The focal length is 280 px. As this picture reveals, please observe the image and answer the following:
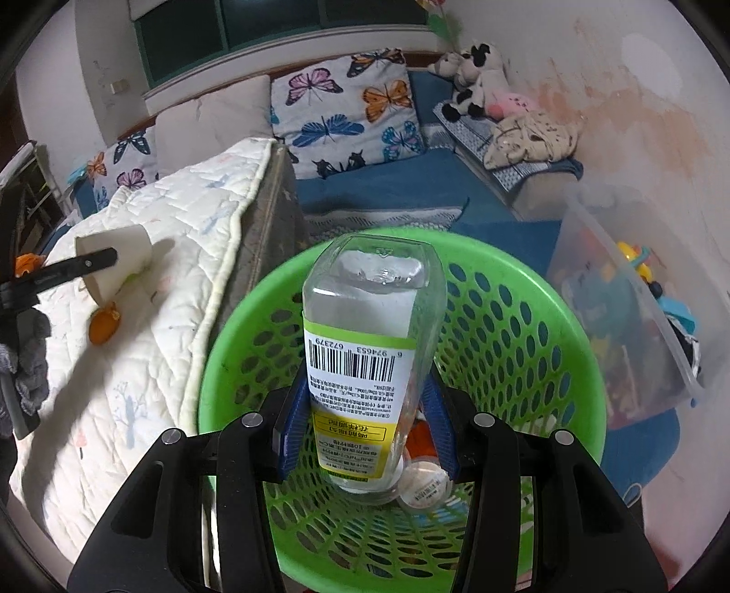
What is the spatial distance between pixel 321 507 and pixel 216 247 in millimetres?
268

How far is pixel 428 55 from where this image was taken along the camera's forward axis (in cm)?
90.1

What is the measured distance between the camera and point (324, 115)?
0.89 meters

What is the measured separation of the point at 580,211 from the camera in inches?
13.59

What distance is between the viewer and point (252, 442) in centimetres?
6.8

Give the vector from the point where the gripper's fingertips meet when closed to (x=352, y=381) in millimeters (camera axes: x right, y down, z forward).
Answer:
(-6, -7, -38)

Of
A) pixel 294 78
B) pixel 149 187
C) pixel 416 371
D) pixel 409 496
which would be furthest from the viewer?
pixel 294 78

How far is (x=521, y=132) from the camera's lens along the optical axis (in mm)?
609

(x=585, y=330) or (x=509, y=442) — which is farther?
(x=585, y=330)

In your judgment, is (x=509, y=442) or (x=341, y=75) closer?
(x=509, y=442)

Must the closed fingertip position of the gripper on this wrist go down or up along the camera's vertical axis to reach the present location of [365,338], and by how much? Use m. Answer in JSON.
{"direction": "up", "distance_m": 0.023}

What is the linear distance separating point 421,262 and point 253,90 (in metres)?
1.15

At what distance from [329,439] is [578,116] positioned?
0.96 metres

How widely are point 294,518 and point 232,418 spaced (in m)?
0.08

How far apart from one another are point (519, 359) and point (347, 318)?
210mm

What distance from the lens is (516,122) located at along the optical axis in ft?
2.15

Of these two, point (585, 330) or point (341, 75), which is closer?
point (585, 330)

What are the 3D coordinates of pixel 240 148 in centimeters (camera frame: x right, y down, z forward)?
(-24.6, -28.5, 45.5)

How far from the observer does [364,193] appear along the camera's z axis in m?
0.87

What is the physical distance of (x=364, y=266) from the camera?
0.09 m

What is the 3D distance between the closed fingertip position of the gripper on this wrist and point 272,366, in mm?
117

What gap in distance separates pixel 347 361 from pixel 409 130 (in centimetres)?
112.8

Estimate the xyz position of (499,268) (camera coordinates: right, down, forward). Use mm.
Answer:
(107, -21, 210)

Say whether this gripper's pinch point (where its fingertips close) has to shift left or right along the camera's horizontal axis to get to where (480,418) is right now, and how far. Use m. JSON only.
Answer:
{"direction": "right", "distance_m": 0.034}

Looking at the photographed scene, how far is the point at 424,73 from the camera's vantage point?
35.34 inches

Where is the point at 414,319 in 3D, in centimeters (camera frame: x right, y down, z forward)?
(1.4, 0.7, 8.1)

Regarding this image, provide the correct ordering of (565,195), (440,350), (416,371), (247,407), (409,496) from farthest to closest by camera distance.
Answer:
(565,195) → (440,350) → (409,496) → (247,407) → (416,371)
